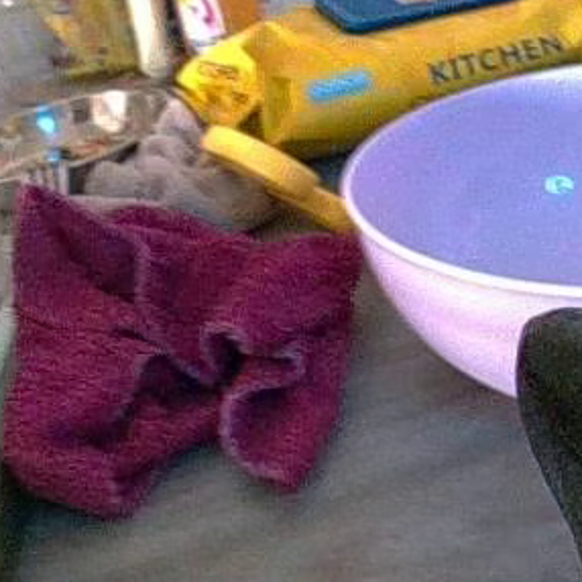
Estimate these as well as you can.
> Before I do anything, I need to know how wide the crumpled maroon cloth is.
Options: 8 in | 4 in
4 in
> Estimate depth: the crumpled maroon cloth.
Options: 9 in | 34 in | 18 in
9 in
